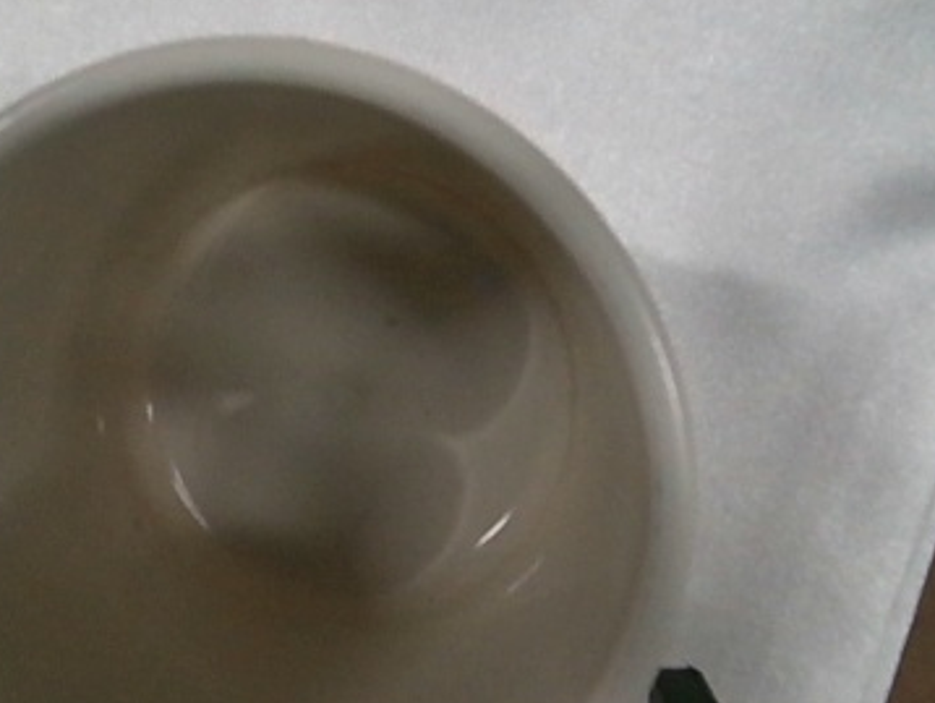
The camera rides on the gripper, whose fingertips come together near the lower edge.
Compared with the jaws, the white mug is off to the left.
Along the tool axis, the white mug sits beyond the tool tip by 2.7 centimetres.
